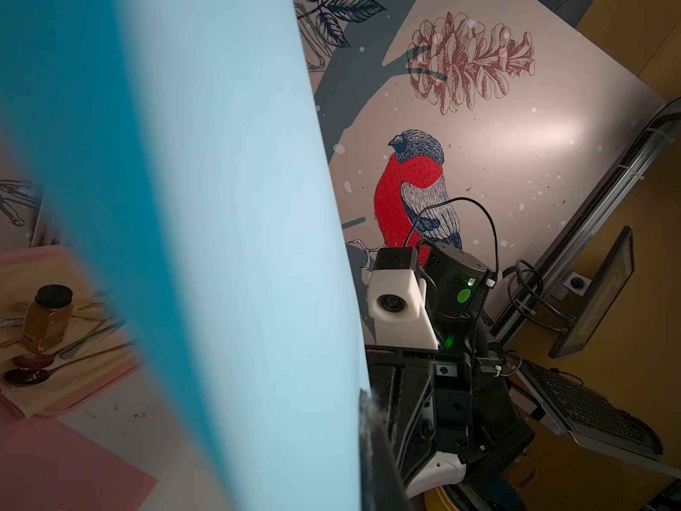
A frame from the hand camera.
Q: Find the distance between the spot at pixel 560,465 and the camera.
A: About 29 inches from the camera.
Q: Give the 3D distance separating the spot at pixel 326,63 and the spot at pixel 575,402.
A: ~31 inches
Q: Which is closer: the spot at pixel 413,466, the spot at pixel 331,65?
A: That's the spot at pixel 413,466.
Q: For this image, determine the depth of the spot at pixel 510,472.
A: I'd say 29 inches.
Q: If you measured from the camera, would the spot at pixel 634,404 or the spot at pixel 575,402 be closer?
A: The spot at pixel 575,402 is the nearer one.
